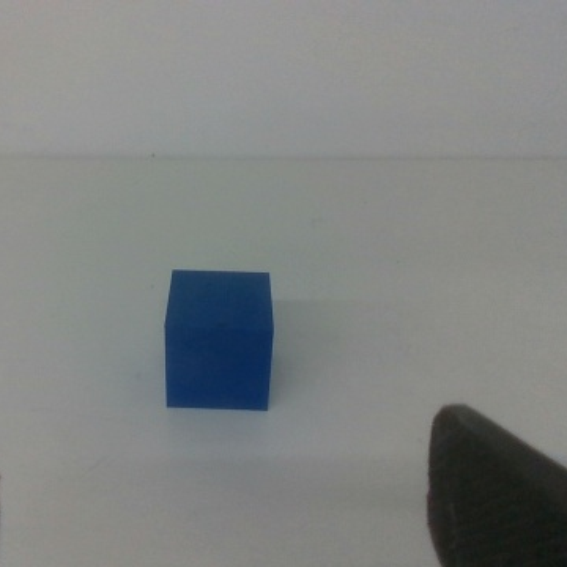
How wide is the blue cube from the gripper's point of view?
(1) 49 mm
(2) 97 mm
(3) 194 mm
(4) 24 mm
(1) 49 mm
